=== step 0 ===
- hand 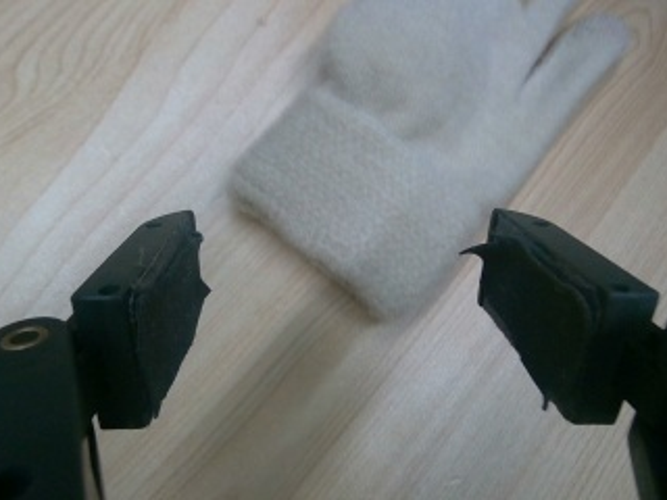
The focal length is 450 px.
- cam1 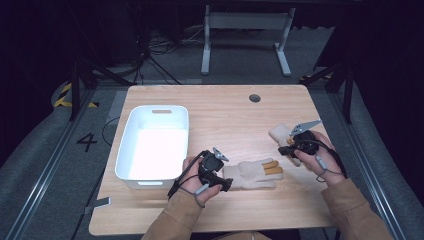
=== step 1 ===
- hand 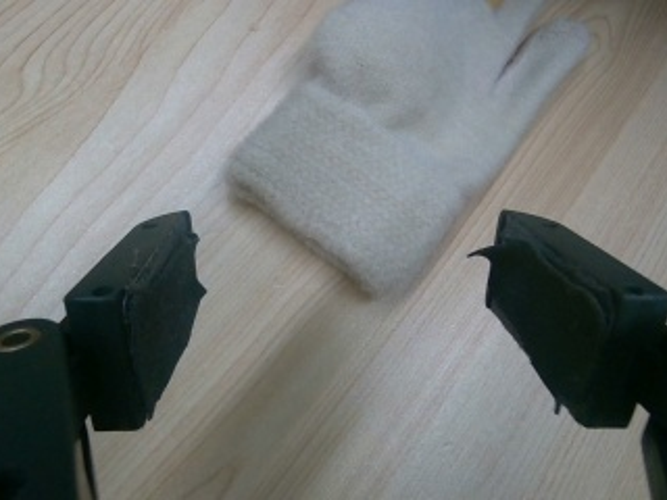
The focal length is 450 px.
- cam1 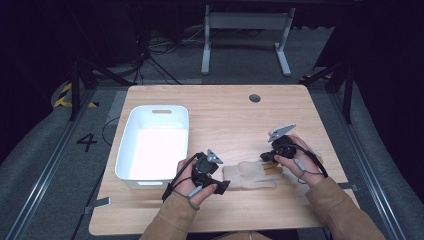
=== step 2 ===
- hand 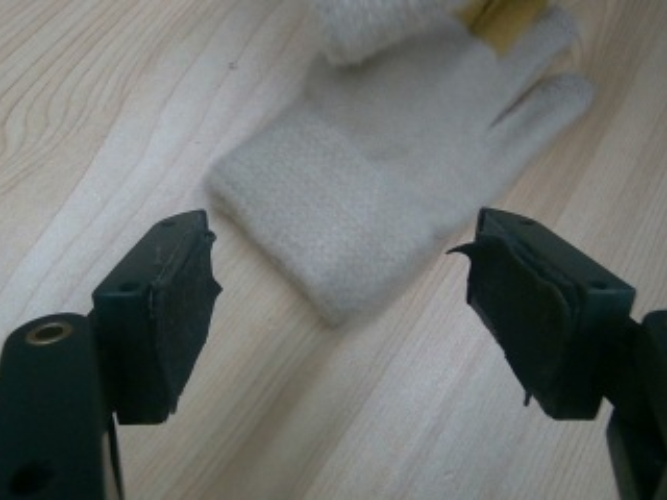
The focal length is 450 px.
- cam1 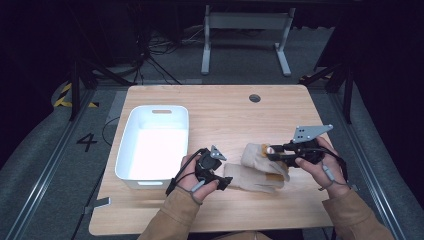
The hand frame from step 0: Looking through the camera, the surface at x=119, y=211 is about 15 cm away.
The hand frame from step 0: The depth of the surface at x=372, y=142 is 16 cm.
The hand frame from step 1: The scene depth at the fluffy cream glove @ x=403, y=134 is 18 cm.
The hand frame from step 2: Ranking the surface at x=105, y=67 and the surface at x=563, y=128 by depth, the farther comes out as the surface at x=563, y=128.
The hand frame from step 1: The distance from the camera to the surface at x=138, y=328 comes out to 7 cm.
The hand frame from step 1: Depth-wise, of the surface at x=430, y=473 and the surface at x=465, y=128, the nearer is the surface at x=430, y=473.
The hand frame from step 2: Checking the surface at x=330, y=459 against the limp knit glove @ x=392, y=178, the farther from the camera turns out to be the limp knit glove @ x=392, y=178.
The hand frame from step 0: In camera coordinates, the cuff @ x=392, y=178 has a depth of 16 cm.
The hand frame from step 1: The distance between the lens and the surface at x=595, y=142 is 20 cm.
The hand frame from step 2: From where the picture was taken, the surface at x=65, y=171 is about 17 cm away.
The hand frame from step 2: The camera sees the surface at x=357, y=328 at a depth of 17 cm.
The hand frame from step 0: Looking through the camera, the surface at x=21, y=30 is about 16 cm away.
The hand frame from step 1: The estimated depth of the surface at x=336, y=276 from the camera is 16 cm.
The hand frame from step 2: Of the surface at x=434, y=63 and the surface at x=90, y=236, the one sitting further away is the surface at x=434, y=63.
